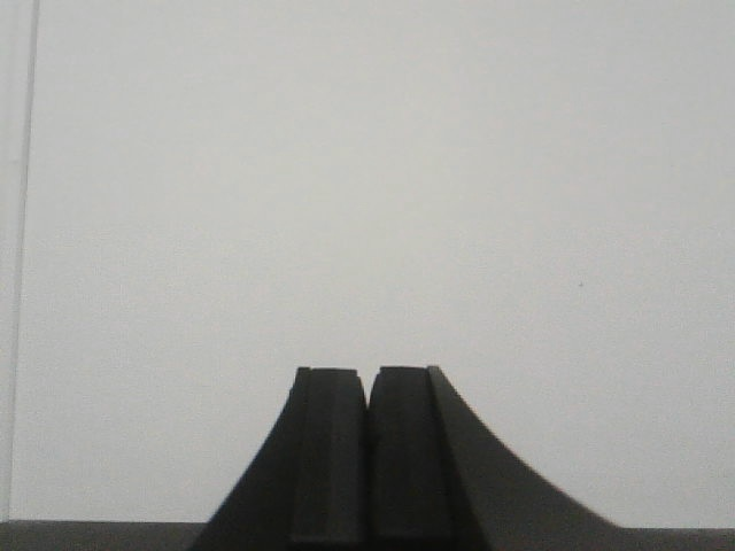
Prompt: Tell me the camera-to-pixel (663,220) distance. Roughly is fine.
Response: approx. 0.91 m

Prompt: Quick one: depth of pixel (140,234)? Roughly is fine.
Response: approx. 0.95 m

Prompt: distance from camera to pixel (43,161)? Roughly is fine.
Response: approx. 0.96 m

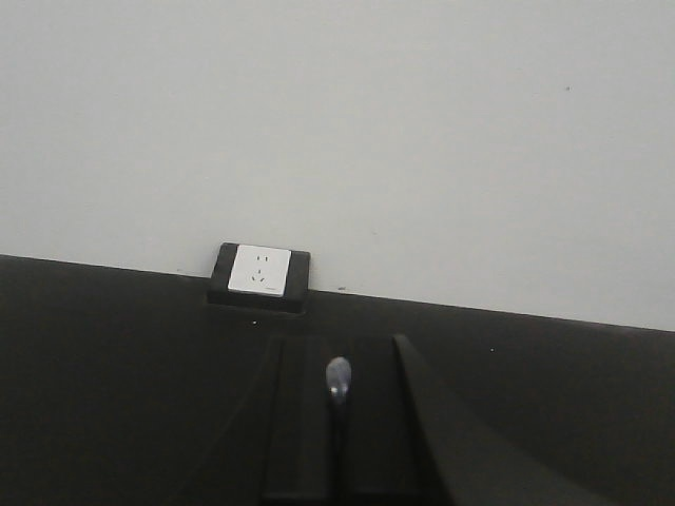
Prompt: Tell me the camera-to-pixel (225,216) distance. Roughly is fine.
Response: approx. 0.84 m

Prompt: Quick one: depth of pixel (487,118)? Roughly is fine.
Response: approx. 0.77 m

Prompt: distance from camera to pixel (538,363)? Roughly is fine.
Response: approx. 0.73 m

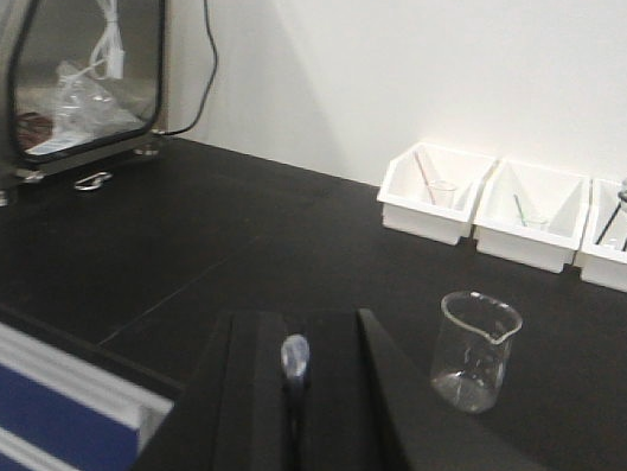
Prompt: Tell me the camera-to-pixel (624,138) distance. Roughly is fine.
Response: approx. 1.02 m

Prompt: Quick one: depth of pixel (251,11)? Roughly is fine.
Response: approx. 1.22 m

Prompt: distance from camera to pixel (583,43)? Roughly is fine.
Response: approx. 1.00 m

